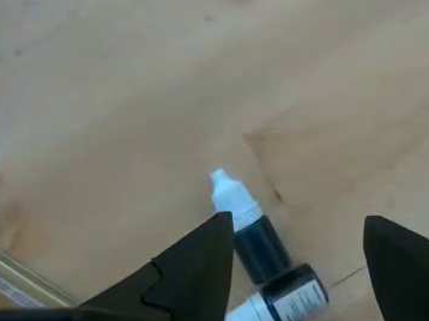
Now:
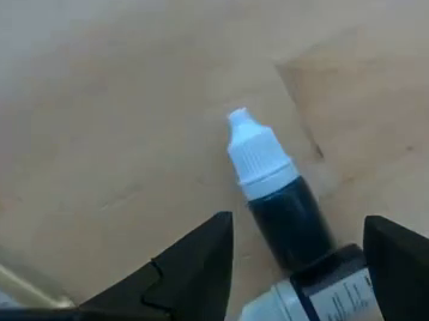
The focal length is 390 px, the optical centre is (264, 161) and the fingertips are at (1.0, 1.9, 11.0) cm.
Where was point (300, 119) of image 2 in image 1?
[263, 172]
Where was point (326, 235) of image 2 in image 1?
[284, 258]
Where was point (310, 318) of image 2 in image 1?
[275, 319]
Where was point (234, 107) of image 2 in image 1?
[214, 167]
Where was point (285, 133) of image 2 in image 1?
[252, 184]
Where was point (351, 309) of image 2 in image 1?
[305, 312]
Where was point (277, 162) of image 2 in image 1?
[247, 205]
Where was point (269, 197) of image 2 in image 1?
[243, 231]
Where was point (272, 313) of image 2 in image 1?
[247, 317]
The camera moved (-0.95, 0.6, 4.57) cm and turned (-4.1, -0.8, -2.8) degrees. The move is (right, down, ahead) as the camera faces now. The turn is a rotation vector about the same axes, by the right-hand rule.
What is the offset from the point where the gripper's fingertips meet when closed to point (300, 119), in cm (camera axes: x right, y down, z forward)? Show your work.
In image 1: (263, 172)
Lens distortion: small
Corrected for the turn = (263, 172) rotated by (4.1, 0.8, 2.8) degrees = (269, 144)
Parallax in x = 269 - 300 = -31 px
Pixels from centre = 269 - 264 = 5 px
Depth = (focal length · move right - pixels from centre · move ahead) / parallax = (390 · (-0.95) - 5 · 4.57) / (-31) = (-370.5 - 22.85) / (-31) = -393.35 / (-31) = 12.7 cm
Right of the camera = (x - centre x) · depth / focal length = (300 - 264) · 12.7 / 390 = 1.2 cm
Down from the camera = (y - centre y) · depth / focal length = (119 - 161) · 12.7 / 390 = -1.4 cm
From the fingertips = (right, down, depth) - fingertips = (1.2, -1.4, 12.7) - (1.0, 1.9, 11.0) = (0.2, -3.3, 1.7) cm
Between the fingers? no
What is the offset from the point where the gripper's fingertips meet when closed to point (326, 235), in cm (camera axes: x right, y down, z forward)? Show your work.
In image 1: (284, 258)
Lens distortion: small
Corrected for the turn = (284, 258) rotated by (4.1, 0.8, 2.8) degrees = (285, 230)
Parallax in x = 285 - 326 = -41 px
Pixels from centre = 285 - 264 = 21 px
Depth = (focal length · move right - pixels from centre · move ahead) / parallax = (390 · (-0.95) - 21 · 4.57) / (-41) = (-370.5 - 95.97) / (-41) = -466.47 / (-41) = 11.4 cm
Right of the camera = (x - centre x) · depth / focal length = (326 - 264) · 11.4 / 390 = 1.8 cm
Down from the camera = (y - centre y) · depth / focal length = (235 - 161) · 11.4 / 390 = 2.2 cm
From the fingertips = (right, down, depth) - fingertips = (1.8, 2.2, 11.4) - (1.0, 1.9, 11.0) = (0.8, 0.3, 0.4) cm
Between the fingers? yes
